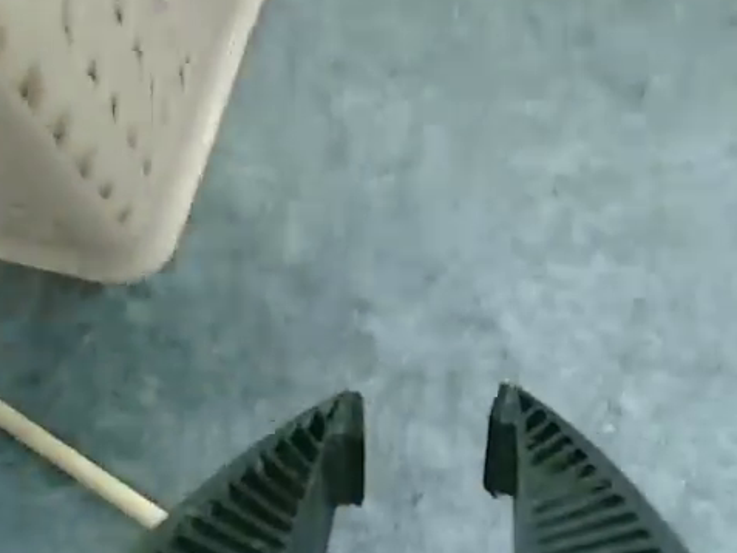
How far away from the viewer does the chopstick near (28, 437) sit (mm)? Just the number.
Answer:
203
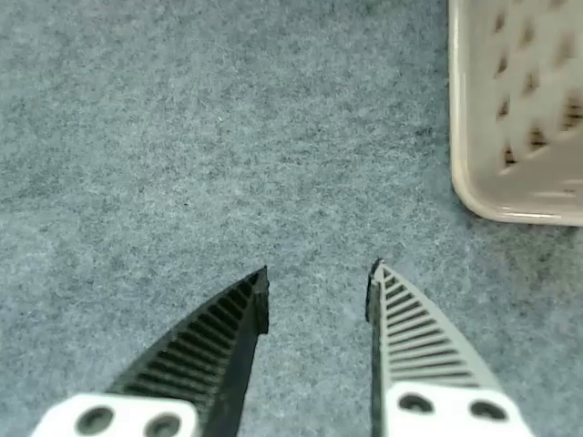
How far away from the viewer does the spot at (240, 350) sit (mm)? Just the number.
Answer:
102
